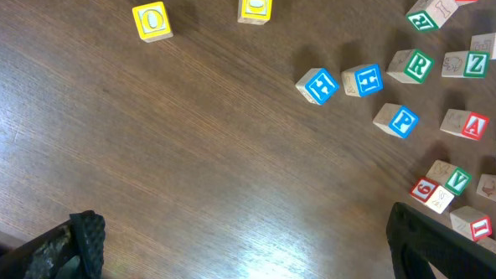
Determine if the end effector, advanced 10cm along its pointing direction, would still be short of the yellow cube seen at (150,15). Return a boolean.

true

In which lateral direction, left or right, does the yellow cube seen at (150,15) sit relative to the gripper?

left

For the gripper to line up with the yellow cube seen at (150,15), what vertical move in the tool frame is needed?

up 5.5cm

